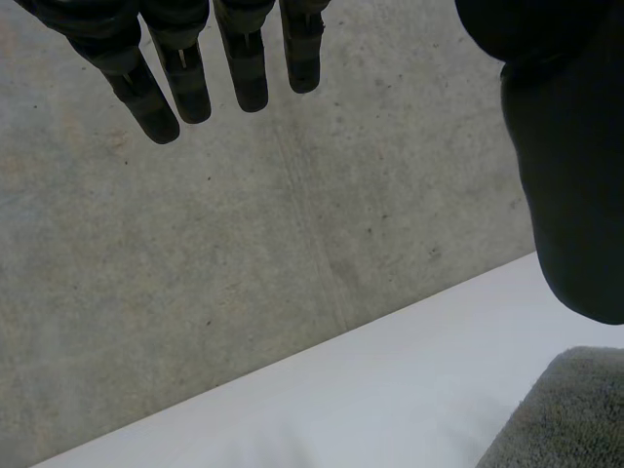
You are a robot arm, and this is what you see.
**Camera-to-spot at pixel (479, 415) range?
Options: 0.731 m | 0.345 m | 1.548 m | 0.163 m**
0.345 m

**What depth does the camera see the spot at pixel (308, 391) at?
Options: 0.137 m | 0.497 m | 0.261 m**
0.497 m

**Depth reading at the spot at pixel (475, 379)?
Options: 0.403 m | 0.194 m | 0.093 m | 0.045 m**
0.403 m

